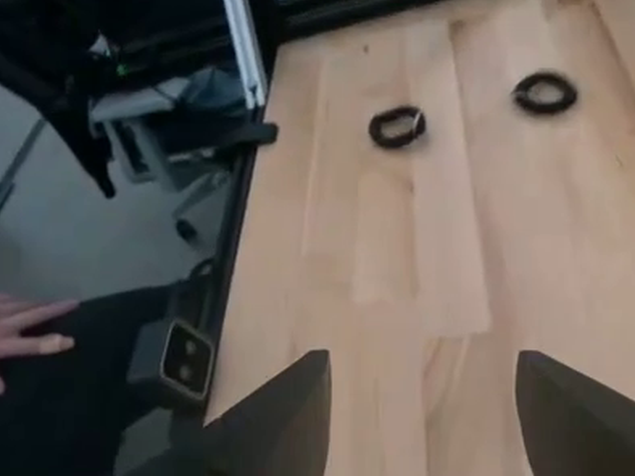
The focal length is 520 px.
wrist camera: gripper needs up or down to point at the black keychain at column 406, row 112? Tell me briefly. Up, in the image.
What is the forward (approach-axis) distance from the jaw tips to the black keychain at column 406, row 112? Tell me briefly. I'd say 38.1 centimeters.
